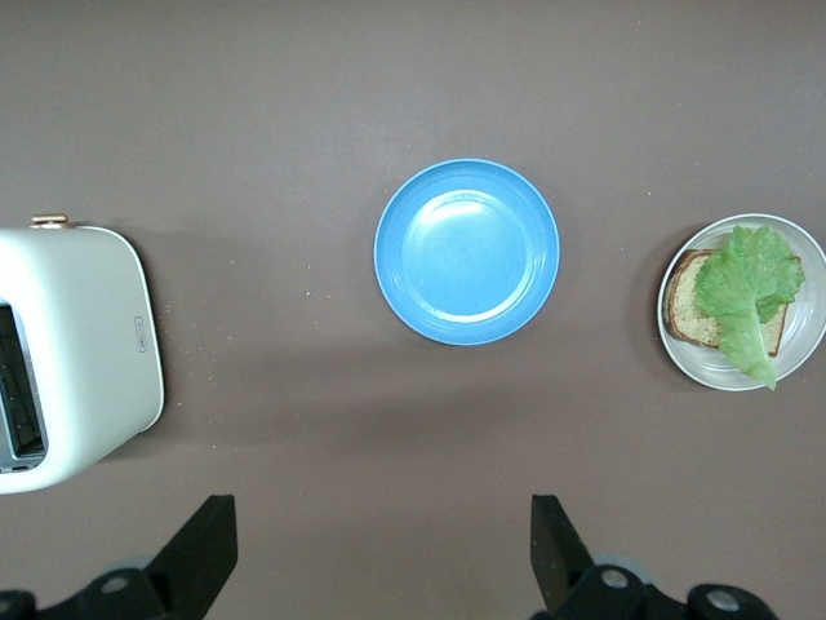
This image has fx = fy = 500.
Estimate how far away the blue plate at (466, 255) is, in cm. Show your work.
Real size ≈ 19.9 cm
Edge pixels: (467, 159), (467, 344)
Size in the image = 344 - 159 = 185 px
Depth = focal length * real size / size in the image = 500 * 19.9 / 185 = 53.8 cm
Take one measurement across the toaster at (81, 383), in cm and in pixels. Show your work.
Real size ≈ 23.2 cm
Edge pixels: (81, 226), (81, 469)
Size in the image = 469 - 226 = 243 px
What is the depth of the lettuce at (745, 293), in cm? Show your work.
Real size ≈ 15.0 cm
Edge pixels: (728, 360), (764, 226)
Size in the image = sqrt((764 - 728)^2 + (360 - 226)^2) = 139 px
Depth = focal length * real size / size in the image = 500 * 15.0 / 139 = 54.0 cm
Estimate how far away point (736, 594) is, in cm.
9.4
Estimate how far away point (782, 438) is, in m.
0.604
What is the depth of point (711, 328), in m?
0.554
